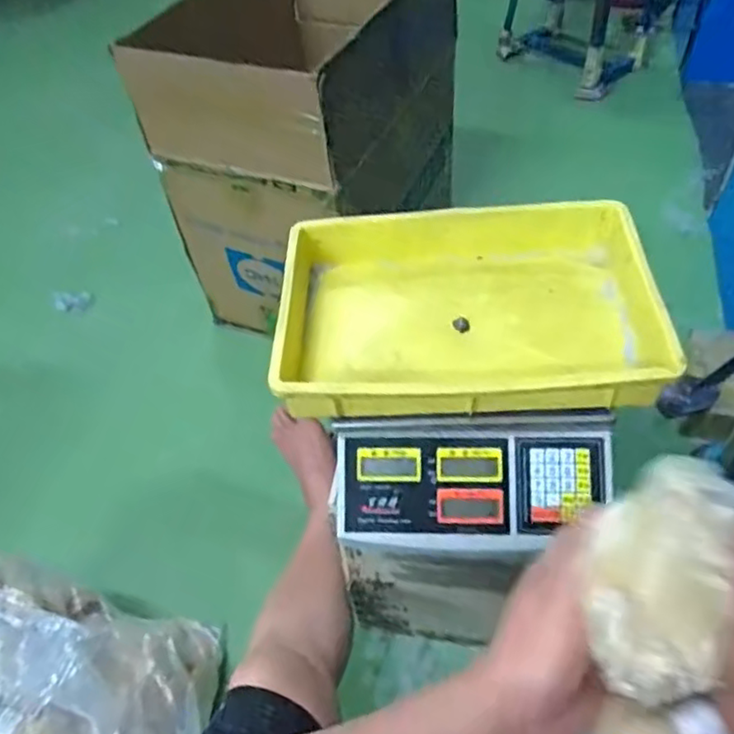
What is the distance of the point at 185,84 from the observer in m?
1.12

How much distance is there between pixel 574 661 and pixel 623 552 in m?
0.06

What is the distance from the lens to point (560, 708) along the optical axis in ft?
1.11

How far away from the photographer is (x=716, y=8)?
1735mm

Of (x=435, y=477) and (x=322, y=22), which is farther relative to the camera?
(x=322, y=22)

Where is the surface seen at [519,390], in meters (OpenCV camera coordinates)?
(0.137, 0.021, 0.569)

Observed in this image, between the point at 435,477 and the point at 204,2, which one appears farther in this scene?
the point at 204,2

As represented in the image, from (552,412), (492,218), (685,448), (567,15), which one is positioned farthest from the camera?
(567,15)

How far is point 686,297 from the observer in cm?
153.3

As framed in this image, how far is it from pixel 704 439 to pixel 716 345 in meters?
0.17

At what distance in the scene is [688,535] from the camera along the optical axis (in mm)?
324

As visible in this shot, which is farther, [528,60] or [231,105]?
[528,60]

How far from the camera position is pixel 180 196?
1152 millimetres

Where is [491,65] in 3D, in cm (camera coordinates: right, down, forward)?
(40.8, -98.4, 207.9)

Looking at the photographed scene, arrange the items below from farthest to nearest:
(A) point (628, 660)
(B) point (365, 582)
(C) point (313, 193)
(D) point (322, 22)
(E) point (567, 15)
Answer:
(E) point (567, 15) > (D) point (322, 22) > (C) point (313, 193) > (B) point (365, 582) > (A) point (628, 660)

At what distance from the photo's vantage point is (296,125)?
1.35m

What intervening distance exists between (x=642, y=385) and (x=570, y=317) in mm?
133

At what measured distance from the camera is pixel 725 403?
1071 millimetres

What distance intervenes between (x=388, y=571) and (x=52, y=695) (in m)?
0.38

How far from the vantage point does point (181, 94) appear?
112.6cm

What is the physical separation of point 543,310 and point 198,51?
0.85 metres

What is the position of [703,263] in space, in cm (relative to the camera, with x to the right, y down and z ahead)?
(79.1, -24.3, 149.7)

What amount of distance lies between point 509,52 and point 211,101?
1.25 m
